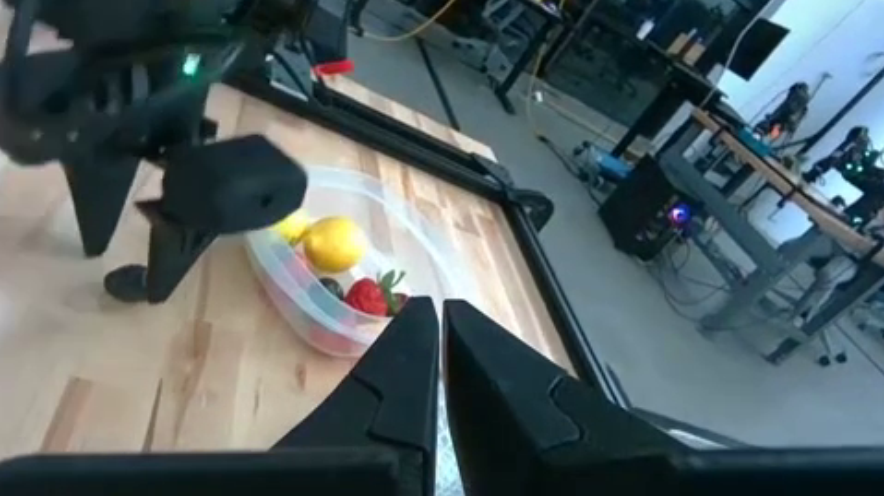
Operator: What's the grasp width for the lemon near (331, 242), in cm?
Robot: 4.9 centimeters.
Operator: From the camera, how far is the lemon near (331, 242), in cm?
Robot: 45.7 centimeters.
